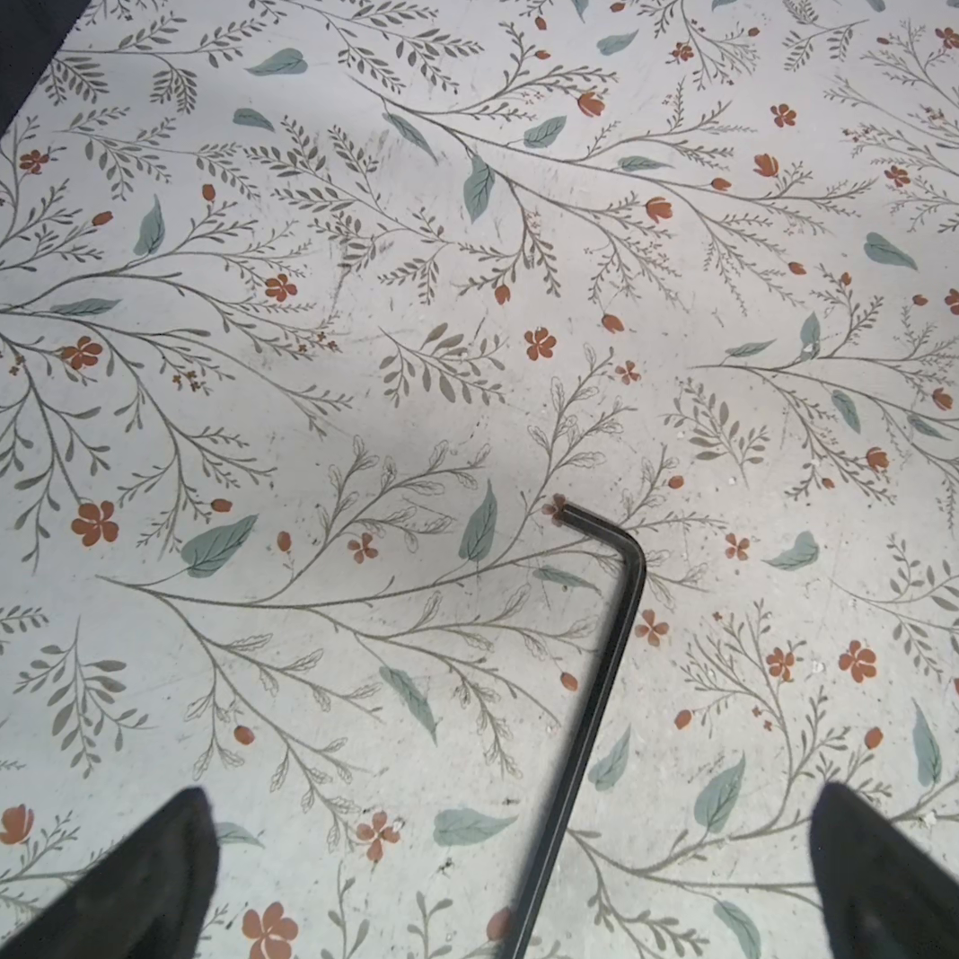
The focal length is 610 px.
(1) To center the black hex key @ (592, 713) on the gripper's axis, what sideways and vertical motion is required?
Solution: To line the gripper up with the black hex key @ (592, 713) in its own frame, it should move 35 millimeters to the right and 104 millimeters down.
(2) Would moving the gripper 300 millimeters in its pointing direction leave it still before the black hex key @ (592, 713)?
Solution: Nope.
